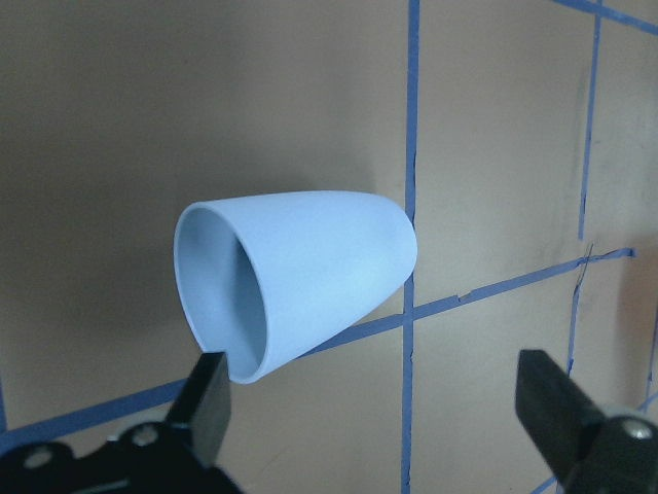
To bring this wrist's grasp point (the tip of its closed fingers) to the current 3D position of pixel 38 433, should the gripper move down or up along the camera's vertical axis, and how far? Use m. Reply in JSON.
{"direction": "down", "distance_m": 0.042}

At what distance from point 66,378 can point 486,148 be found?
1.002ft

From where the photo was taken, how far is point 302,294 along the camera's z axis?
18.8 centimetres

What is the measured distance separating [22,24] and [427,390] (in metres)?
0.325

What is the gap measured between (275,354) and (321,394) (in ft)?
0.409

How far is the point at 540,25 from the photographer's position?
0.379 m

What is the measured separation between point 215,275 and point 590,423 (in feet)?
0.557

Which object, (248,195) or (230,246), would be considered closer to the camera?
(230,246)

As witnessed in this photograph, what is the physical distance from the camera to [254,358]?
211 mm

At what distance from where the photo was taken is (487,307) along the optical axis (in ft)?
1.296

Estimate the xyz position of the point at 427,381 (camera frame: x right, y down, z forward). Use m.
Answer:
(0.067, 0.102, 0.361)

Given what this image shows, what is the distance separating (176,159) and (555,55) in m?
0.333

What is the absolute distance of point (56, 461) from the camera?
93 mm

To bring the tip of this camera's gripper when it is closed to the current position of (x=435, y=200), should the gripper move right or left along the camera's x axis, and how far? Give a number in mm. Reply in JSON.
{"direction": "right", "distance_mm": 57}

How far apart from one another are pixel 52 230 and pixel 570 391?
0.195 metres

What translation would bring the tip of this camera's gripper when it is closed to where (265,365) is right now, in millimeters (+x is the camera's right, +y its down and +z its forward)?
(-39, 8, 26)

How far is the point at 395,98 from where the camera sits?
298 mm

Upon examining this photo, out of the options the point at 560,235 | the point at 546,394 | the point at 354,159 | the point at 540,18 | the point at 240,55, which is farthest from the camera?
the point at 560,235

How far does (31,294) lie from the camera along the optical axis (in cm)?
19.5

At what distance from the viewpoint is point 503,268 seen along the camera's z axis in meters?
0.400

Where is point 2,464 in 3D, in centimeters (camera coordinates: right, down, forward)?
(-6.5, 4.2, 9.2)

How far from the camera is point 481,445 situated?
423 mm

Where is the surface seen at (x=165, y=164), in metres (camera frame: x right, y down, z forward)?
(-0.079, -0.037, 0.220)

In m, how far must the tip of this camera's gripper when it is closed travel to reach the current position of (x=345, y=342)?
0.147

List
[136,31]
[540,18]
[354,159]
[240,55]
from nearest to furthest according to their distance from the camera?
[136,31] → [240,55] → [354,159] → [540,18]

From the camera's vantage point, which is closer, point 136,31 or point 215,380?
point 215,380

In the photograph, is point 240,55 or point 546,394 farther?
point 240,55
